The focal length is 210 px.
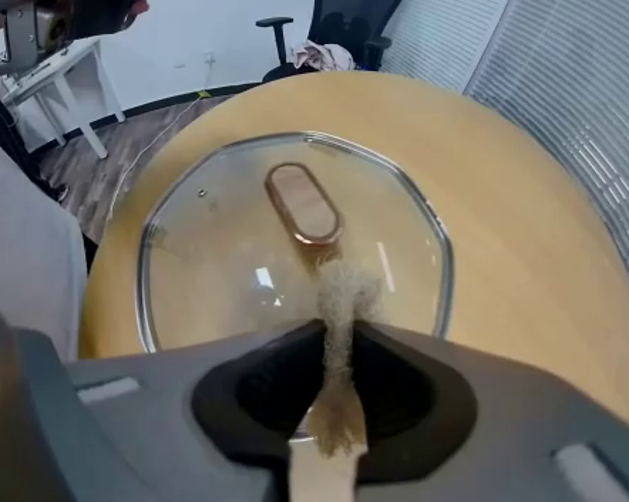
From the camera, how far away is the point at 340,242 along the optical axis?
0.208 metres

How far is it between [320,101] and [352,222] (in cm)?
25.2

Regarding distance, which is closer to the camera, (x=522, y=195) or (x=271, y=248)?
(x=271, y=248)

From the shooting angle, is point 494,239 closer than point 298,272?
No

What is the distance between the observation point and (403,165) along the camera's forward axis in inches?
10.49

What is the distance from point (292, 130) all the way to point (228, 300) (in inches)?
9.38

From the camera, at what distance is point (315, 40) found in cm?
93.2

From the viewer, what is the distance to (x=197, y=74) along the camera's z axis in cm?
134.2

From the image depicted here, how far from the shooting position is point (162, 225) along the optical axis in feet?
0.651

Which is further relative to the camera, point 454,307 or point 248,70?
point 248,70

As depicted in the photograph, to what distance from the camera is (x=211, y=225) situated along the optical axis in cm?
20.4

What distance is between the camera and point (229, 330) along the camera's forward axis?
0.170 metres

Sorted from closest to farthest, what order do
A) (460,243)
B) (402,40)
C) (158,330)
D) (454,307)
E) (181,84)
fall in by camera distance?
(158,330) < (454,307) < (460,243) < (402,40) < (181,84)

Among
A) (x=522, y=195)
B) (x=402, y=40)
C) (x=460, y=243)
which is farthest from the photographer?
(x=402, y=40)

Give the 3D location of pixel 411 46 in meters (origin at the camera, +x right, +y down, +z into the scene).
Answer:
(0.500, -1.087, 0.759)

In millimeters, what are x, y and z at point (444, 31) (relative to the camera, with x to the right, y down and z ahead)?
(563, -965, 548)

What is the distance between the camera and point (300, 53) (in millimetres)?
912

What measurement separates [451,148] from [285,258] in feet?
1.097

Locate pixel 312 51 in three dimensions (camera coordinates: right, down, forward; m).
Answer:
(-0.046, -1.117, 0.912)

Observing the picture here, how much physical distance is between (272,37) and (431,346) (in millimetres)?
2124

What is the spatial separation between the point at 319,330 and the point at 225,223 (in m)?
0.149

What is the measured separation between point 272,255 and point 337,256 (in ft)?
0.198

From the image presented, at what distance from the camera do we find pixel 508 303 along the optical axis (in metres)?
0.193
